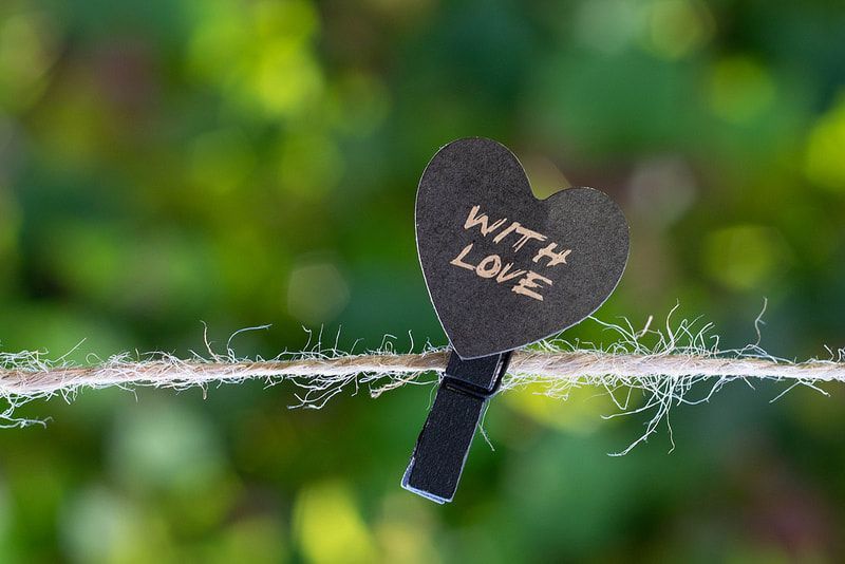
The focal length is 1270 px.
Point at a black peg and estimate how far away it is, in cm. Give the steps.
Position in the image: (453, 425)
Edge pixels: (421, 494), (485, 356)
Size in pixels = √((485 − 421)² + (494 − 356)²) = 152 px
True size ≈ 2.3 cm
Depth = focal length × true size ÷ size in pixels = 1270 × 2.3 ÷ 152 = 19.2 cm
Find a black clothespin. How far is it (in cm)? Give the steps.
Position in the image: (501, 284)
Edge pixels: (434, 500), (523, 170)
Size in pixels = √((523 − 434)² + (500 − 170)²) = 342 px
True size ≈ 5.1 cm
Depth = focal length × true size ÷ size in pixels = 1270 × 5.1 ÷ 342 = 18.9 cm
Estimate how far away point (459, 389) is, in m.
0.192
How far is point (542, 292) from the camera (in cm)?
18.9
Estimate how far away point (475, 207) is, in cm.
19.0
